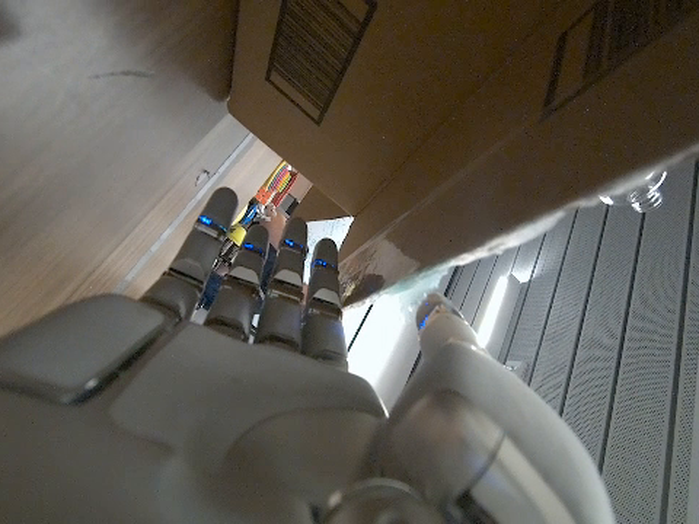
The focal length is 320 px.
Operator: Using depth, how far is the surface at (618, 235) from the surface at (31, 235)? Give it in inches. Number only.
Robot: 94.0
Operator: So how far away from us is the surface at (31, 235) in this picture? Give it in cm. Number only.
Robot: 15.3
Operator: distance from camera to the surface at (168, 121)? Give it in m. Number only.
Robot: 0.201
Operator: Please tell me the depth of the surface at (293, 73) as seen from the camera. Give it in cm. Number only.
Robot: 20.4
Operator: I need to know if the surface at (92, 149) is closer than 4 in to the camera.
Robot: Nope
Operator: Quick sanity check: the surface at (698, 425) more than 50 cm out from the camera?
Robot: Yep
